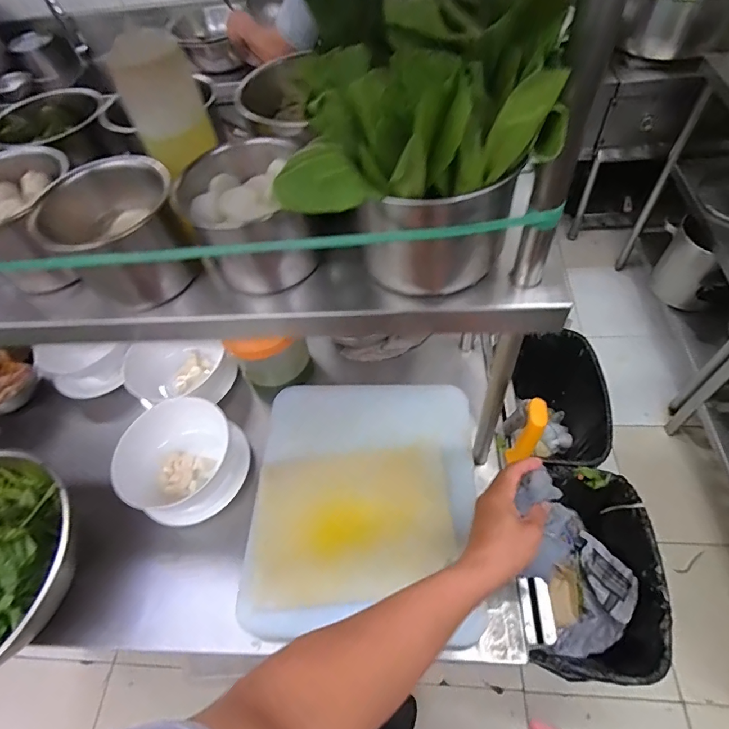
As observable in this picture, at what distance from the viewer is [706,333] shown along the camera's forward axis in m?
1.65

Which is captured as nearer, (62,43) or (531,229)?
(531,229)

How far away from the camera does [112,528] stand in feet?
2.37

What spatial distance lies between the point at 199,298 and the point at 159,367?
0.52 metres

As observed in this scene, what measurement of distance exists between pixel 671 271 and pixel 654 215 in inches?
11.50

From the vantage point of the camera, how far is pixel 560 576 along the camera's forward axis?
1113 millimetres

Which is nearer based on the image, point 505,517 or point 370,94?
point 370,94

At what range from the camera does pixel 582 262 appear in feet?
7.61

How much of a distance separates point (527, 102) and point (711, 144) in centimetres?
180.6

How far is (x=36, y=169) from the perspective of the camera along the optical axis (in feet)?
1.51

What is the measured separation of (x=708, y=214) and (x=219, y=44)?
6.541 ft

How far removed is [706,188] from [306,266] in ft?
5.95

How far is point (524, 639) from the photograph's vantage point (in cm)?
60.1

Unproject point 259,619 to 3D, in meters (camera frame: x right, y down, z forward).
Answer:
(-0.144, 0.349, 0.615)

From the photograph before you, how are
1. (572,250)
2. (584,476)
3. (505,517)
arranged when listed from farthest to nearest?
1. (572,250)
2. (584,476)
3. (505,517)

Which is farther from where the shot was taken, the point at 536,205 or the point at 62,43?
the point at 62,43

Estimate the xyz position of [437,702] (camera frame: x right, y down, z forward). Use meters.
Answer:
(0.206, 0.950, 1.262)

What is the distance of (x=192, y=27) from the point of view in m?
1.91

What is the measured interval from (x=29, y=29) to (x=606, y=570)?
120.03 inches

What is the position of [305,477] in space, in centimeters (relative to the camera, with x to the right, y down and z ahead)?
(-8.8, 16.7, 66.2)

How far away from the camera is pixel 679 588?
1.38m

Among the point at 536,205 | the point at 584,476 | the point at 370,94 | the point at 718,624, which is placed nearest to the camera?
the point at 370,94

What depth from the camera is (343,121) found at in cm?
28.1
